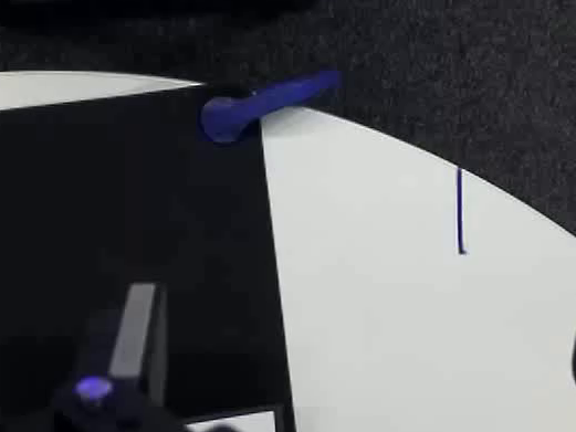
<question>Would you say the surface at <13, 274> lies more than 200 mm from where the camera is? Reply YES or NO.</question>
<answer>YES</answer>
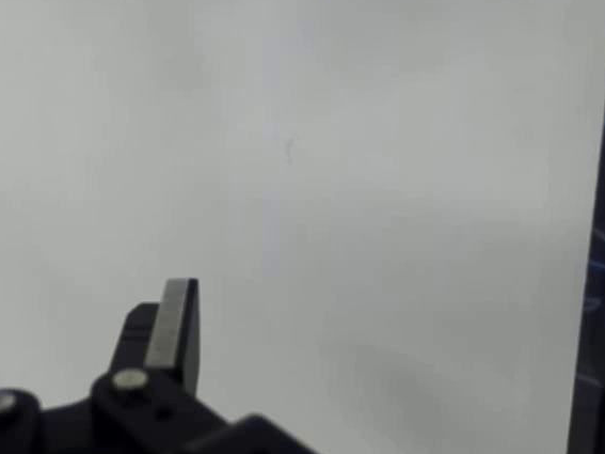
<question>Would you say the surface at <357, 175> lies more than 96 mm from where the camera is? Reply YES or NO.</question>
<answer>YES</answer>
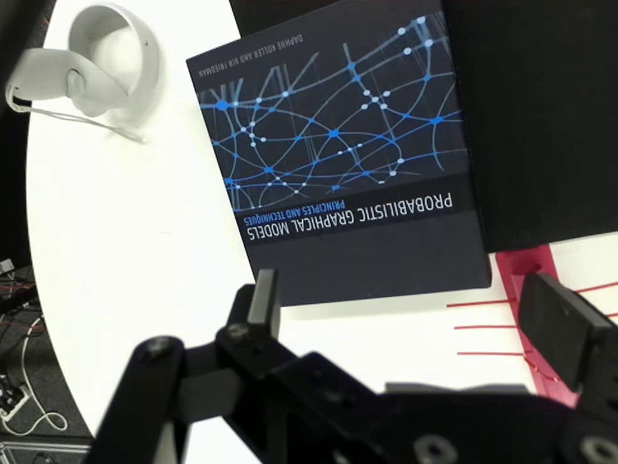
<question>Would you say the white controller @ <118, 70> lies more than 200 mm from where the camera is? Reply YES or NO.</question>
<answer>YES</answer>
